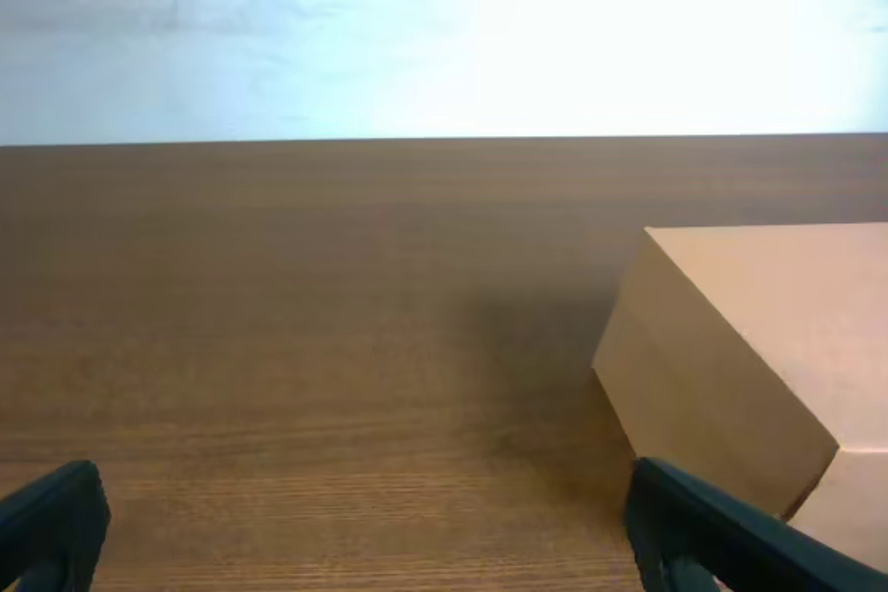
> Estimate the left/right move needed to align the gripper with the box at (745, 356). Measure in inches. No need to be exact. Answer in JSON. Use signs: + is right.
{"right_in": 6}
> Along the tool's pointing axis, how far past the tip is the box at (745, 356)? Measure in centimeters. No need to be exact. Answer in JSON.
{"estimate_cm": 10}
